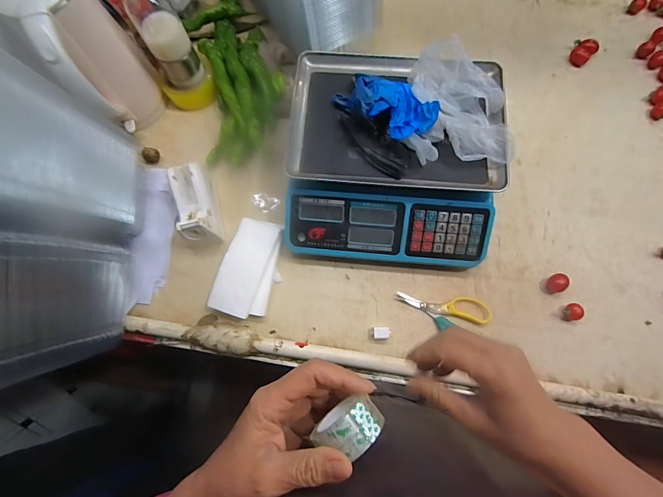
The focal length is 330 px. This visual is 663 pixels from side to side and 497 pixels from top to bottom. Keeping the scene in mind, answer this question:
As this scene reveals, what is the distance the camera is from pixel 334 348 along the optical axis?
51.9 cm

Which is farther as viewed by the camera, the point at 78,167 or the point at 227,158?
the point at 227,158

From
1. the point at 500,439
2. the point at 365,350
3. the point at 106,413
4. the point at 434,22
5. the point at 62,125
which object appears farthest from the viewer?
the point at 106,413

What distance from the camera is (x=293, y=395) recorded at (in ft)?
0.77

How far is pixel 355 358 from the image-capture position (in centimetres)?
51.3

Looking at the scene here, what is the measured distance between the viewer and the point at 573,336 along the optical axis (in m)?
0.53

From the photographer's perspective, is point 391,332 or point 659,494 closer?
point 659,494

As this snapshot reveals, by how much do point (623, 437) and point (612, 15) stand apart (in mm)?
1668

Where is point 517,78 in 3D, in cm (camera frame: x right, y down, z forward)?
(37.4, -34.1, 66.5)

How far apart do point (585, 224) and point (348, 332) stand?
47.0 centimetres

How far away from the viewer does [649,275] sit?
557mm

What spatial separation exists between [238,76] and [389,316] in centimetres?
51.1

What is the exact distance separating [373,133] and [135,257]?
0.45 meters

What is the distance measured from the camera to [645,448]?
139.5 centimetres

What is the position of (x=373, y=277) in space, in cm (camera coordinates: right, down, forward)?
(7.3, 5.2, 57.4)

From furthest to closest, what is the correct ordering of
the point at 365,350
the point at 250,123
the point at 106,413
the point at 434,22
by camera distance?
the point at 106,413 > the point at 434,22 > the point at 250,123 > the point at 365,350

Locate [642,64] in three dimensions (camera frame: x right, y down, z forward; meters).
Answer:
(0.648, -0.381, 0.684)

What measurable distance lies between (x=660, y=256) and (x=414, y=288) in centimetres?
43.5

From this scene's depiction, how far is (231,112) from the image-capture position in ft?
2.02

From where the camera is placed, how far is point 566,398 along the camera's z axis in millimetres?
481

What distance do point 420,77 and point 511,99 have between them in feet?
0.90

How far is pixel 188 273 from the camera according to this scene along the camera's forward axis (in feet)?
1.94

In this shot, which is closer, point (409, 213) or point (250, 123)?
point (409, 213)
